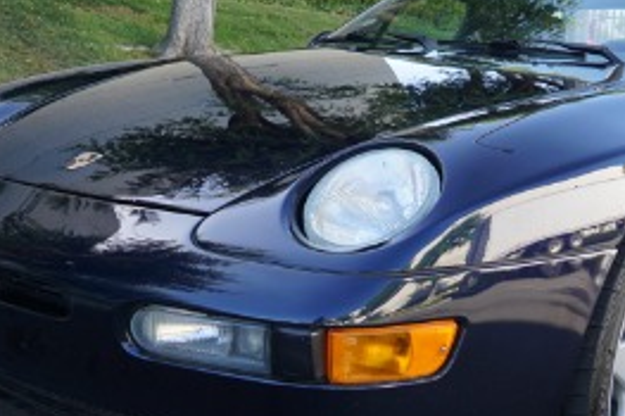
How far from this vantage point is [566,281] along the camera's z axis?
2163 mm

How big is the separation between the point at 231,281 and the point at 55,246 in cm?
42

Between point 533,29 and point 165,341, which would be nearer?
point 165,341

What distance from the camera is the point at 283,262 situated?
1972 millimetres

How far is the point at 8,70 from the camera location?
10.1 meters

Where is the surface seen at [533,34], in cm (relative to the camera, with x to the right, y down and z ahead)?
(69, -54, 339)

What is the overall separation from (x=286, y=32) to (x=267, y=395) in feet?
43.5

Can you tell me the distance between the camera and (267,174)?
2.23 meters

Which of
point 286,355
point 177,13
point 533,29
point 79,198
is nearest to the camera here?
point 286,355

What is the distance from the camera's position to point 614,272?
232cm

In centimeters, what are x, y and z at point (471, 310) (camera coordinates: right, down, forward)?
(29, 19, 199)

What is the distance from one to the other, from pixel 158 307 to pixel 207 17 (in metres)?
9.52

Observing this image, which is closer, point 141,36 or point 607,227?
point 607,227

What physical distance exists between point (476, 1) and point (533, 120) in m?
1.44

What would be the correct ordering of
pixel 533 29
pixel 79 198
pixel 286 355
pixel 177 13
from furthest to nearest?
pixel 177 13 → pixel 533 29 → pixel 79 198 → pixel 286 355

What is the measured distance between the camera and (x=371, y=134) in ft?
7.68

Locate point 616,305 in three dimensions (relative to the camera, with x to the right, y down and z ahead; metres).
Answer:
(0.64, 0.20, 2.29)

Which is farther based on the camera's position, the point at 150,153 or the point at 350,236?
the point at 150,153

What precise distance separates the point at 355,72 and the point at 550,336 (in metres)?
1.19

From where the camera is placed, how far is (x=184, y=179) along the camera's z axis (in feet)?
7.49

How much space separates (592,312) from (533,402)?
255mm

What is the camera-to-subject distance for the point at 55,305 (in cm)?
215

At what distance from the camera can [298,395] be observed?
1920 millimetres
